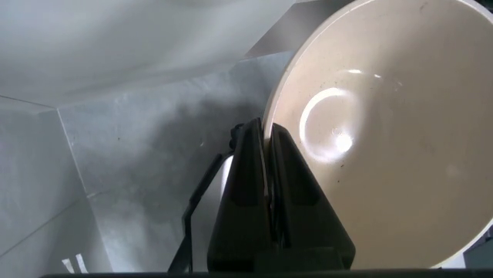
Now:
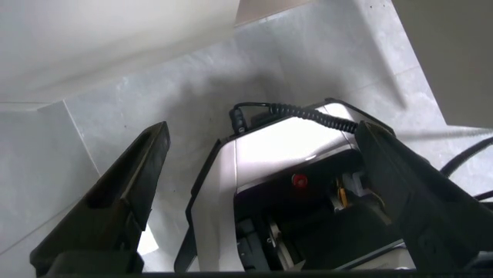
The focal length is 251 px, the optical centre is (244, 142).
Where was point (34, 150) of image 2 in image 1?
[36, 153]
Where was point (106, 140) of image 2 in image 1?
[96, 151]
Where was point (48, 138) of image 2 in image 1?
[45, 143]
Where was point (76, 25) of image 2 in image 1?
[157, 46]
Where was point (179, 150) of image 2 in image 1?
[168, 165]
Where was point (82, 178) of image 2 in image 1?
[70, 187]
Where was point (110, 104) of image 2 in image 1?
[106, 116]
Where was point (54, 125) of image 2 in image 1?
[50, 131]
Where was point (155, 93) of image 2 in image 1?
[153, 110]
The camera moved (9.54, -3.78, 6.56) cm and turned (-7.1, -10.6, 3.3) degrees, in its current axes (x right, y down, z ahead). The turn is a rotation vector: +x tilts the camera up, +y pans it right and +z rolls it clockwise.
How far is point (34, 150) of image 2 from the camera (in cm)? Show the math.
Match in image 1: (36, 153)
Lens distortion: small
Corrected for the turn = (36, 153) rotated by (7.1, 10.6, -3.3) degrees = (105, 132)
Parallax in x = 105 − 34 = 71 px
Pixels from centre = 105 − 244 = -139 px
Depth = (focal length × move right − pixels from centre × move ahead) ÷ parallax = (251 × 9.54 − (-139) × 6.56) ÷ 71 = (2394.54 − (-911.84)) ÷ 71 = 3306.38 ÷ 71 = 46.6 cm
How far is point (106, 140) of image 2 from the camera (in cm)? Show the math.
Match in image 1: (96, 151)
Lens distortion: small
Corrected for the turn = (96, 151) rotated by (7.1, 10.6, -3.3) degrees = (153, 127)
Parallax in x = 153 − 106 = 47 px
Pixels from centre = 153 − 244 = -91 px
Depth = (focal length × move right − pixels from centre × move ahead) ÷ parallax = (251 × 9.54 − (-91) × 6.56) ÷ 47 = (2394.54 − (-596.96)) ÷ 47 = 2991.5 ÷ 47 = 63.6 cm
